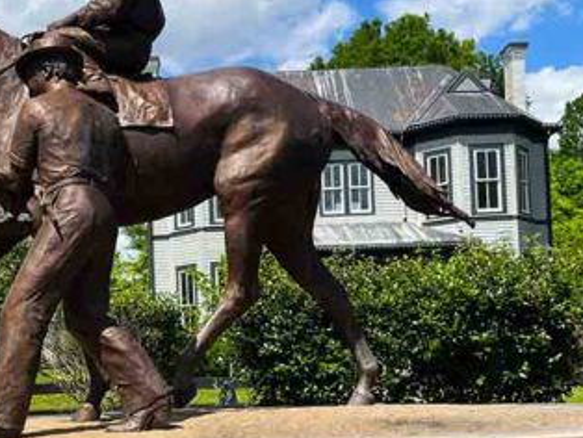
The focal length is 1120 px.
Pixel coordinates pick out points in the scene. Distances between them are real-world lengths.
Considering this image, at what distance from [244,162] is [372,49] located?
157 ft

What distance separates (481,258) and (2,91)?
7.59 meters

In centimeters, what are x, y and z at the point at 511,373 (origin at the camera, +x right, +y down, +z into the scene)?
(233, 166, 1227)

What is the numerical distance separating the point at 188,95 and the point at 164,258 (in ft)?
109

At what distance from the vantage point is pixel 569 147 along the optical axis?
6780cm

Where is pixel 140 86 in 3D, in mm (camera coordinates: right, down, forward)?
(-836, -732, 6229)

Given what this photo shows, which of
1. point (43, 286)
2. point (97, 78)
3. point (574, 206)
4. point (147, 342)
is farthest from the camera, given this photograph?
point (574, 206)

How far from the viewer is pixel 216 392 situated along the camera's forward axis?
24.2 metres

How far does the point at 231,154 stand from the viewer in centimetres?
636

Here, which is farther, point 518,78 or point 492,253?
point 518,78

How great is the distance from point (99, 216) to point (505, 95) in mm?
39735

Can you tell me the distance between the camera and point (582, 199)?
60.6 meters

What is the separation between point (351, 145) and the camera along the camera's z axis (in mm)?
6899

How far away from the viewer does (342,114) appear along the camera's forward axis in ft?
22.3

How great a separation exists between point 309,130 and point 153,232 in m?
33.4

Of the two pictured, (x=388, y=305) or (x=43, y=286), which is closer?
(x=43, y=286)

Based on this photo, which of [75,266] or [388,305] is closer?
[75,266]

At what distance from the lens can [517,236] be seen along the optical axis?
3738 centimetres

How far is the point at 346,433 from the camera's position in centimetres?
506

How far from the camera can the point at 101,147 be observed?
5413mm

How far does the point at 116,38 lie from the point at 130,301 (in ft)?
44.8

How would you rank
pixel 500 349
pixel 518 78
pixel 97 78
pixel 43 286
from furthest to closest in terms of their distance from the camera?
pixel 518 78, pixel 500 349, pixel 97 78, pixel 43 286

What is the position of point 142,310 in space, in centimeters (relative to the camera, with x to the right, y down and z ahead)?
(-255, 157, 1908)
